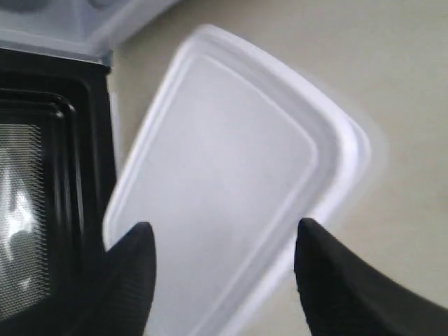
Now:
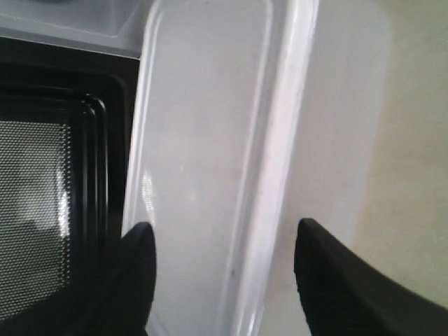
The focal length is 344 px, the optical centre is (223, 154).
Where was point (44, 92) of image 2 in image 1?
[12, 95]
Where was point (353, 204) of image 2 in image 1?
[302, 173]
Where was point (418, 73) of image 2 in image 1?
[342, 80]
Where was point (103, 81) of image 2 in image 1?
[68, 84]
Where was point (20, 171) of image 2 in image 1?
out of view
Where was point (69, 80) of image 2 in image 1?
[36, 83]
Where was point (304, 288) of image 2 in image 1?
on the gripper
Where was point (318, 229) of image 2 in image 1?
on the gripper
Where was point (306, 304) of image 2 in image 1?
on the gripper
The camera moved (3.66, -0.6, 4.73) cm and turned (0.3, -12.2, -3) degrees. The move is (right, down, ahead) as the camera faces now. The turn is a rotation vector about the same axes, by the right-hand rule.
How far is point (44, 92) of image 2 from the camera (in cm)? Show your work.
Match in image 1: (12, 95)
Lens distortion: small
Corrected for the turn = (12, 95) rotated by (-0.3, 12.2, 3) degrees = (105, 94)
Parallax in x = 105 - 44 = 61 px
Pixels from centre = 105 - 223 = -118 px
Depth = (focal length · move right - pixels from centre · move ahead) / parallax = (344 · 3.66 - (-118) · 4.73) / 61 = (1259.04 - (-558.14)) / 61 = 1817.18 / 61 = 29.8 cm
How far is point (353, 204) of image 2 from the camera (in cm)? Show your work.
Match in image 1: (302, 173)
Lens distortion: small
Corrected for the turn = (302, 173) rotated by (-0.3, 12.2, 3) degrees = (383, 183)
Parallax in x = 383 - 353 = 30 px
Pixels from centre = 383 - 223 = 160 px
Depth = (focal length · move right - pixels from centre · move ahead) / parallax = (344 · 3.66 - 160 · 4.73) / 30 = (1259.04 - 756.8) / 30 = 502.24 / 30 = 16.7 cm
